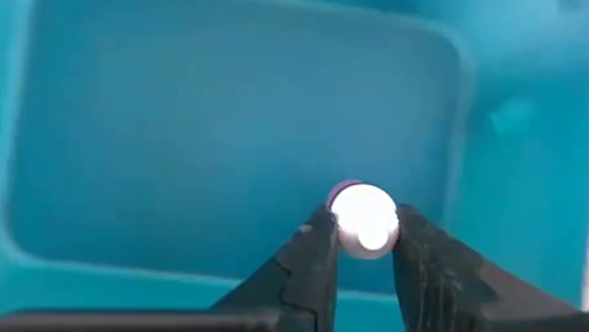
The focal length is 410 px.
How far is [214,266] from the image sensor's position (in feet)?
0.517

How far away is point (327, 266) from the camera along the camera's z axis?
0.238ft

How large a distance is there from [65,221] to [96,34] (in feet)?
0.226

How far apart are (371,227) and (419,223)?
0.011 m

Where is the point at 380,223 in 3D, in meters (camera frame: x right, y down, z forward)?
(0.020, 0.013, 0.093)

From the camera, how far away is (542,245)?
0.365 ft

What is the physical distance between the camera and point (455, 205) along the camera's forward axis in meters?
0.158

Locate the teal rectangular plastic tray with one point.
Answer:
(546, 88)

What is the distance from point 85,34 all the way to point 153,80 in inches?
1.14

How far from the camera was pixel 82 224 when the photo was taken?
0.507ft

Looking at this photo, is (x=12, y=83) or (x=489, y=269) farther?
(x=12, y=83)

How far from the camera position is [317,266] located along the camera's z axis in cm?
7.1

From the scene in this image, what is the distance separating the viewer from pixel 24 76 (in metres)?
0.151

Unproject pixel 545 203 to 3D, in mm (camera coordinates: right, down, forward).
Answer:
(71, 11, 113)

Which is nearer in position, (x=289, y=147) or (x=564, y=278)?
(x=564, y=278)

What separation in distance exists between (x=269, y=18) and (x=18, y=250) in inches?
4.91

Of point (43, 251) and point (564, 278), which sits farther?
point (43, 251)

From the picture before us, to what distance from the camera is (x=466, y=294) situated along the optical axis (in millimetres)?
61
